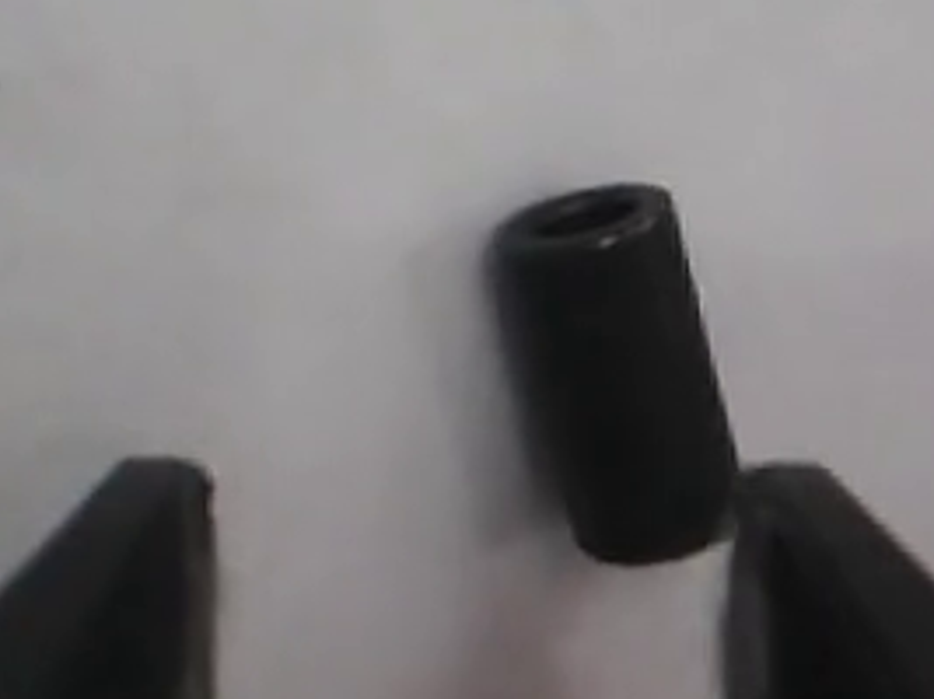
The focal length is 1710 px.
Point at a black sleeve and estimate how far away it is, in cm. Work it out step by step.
Position in the image: (613, 372)
Edge pixels: (566, 192), (656, 562)
Span in pixels = √((656 - 566)² + (562 - 192)²) = 381 px
Actual span ≈ 3.8 cm
Depth = focal length · actual span / span in pixels = 1710 · 3.8 / 381 = 17.1 cm
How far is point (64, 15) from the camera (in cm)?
15.6
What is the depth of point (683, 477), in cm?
17.1
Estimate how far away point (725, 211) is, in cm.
18.9
